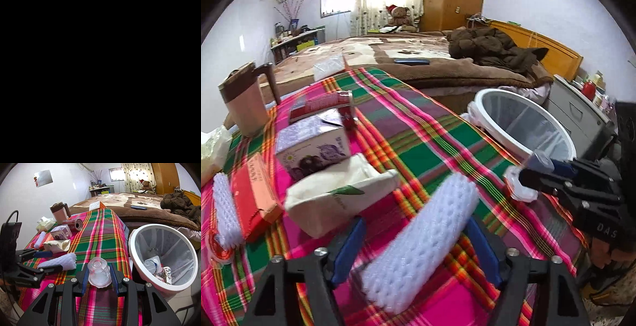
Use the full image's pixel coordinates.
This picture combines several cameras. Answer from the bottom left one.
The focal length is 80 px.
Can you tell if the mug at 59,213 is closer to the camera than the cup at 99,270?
no
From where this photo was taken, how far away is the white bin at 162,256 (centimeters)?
25.8 cm
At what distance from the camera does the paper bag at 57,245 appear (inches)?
7.2 in
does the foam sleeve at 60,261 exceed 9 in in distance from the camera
no
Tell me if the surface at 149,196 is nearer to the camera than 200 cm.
yes
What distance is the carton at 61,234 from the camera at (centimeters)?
24.2 cm
